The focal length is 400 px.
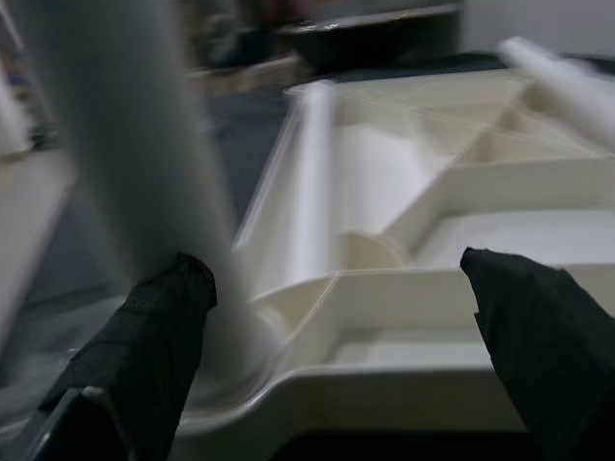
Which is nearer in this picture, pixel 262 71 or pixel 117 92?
pixel 117 92

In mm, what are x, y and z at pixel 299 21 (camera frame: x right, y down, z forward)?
(-17, -465, 881)

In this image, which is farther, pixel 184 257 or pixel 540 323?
pixel 184 257

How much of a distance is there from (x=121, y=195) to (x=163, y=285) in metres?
0.027

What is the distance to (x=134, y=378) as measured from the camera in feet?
0.207

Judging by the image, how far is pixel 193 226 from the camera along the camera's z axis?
0.322 ft

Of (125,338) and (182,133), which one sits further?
(182,133)

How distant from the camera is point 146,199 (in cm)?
9.3

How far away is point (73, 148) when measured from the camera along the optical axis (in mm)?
86

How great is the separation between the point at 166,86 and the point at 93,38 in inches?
0.64

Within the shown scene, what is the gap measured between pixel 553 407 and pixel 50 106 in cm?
11.2

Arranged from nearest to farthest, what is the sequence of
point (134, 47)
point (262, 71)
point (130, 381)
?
point (130, 381)
point (134, 47)
point (262, 71)

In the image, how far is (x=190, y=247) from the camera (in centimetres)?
9.6

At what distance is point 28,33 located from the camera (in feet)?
0.256

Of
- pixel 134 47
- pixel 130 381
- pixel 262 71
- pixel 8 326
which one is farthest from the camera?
pixel 262 71

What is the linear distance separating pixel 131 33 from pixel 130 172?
0.029 m

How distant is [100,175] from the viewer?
3.51 inches

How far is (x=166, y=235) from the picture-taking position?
96mm

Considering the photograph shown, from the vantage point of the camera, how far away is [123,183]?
9.1 cm

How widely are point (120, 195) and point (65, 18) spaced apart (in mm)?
36

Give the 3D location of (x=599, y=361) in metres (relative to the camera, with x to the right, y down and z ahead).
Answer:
(0.045, 0.020, 0.059)

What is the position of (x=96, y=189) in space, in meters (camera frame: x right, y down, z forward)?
(-0.048, -0.009, 0.091)

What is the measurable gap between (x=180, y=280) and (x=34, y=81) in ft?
0.160
